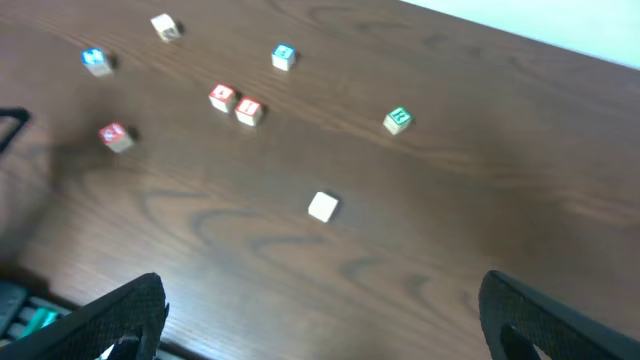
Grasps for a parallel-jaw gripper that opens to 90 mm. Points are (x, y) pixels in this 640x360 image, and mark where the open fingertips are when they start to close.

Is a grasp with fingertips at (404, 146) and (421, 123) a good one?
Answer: No

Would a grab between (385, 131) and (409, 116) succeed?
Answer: Yes

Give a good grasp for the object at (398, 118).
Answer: [[383, 108], [409, 140]]

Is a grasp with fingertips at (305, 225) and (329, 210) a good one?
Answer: No

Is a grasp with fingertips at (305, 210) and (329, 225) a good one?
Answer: Yes

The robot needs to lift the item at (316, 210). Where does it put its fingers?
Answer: [[307, 201], [337, 218]]

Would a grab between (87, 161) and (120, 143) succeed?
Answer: No

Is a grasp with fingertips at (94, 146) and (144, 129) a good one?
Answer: Yes

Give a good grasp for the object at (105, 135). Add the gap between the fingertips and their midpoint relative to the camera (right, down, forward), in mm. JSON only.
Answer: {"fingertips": [[104, 149], [136, 131]], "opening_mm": 55, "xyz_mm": [-318, -61, 522]}

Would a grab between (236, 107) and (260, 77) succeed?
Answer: No

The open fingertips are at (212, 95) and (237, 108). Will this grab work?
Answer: Yes

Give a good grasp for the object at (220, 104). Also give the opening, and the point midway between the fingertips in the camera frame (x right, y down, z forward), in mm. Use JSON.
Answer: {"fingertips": [[211, 117], [238, 87]], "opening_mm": 74, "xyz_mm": [-158, -131, 556]}

